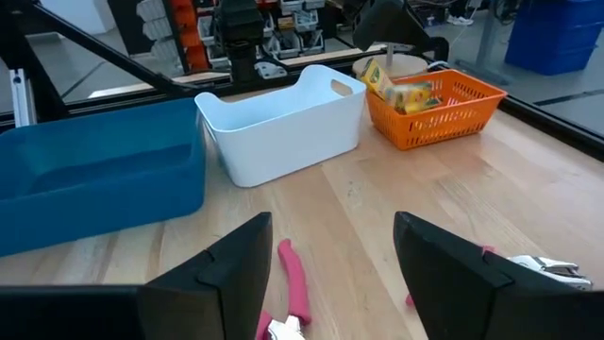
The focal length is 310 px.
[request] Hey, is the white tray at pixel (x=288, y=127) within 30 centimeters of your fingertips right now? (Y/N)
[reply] Y
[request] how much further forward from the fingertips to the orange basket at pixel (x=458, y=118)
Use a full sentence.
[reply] Projected onto the approach axis, the distance from the fingertips to the orange basket at pixel (x=458, y=118) comes to 28.7 centimeters.
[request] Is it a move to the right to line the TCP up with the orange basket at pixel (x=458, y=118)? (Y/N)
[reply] Y
